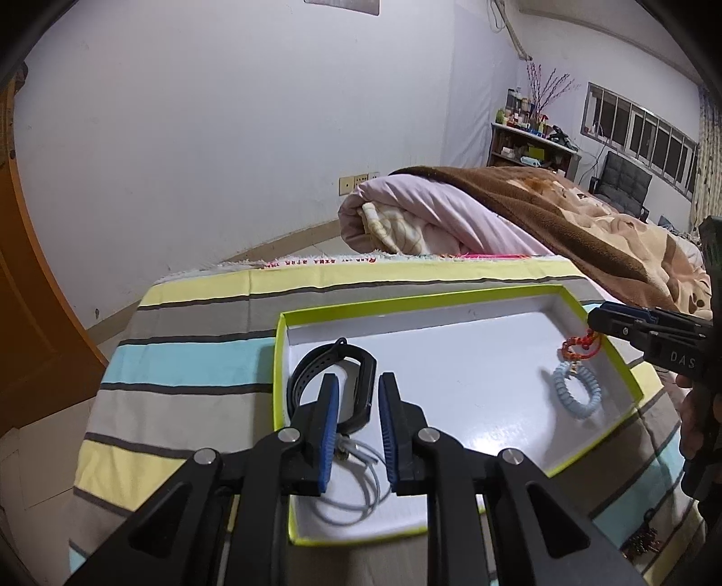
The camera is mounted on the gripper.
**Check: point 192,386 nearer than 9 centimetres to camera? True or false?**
False

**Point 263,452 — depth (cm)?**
~6.8 centimetres

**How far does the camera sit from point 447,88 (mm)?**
~1214 millimetres

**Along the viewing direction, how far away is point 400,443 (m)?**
~0.077 metres

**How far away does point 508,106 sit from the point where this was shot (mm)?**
~1622 millimetres

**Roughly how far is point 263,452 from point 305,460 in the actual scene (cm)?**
~1.2 centimetres

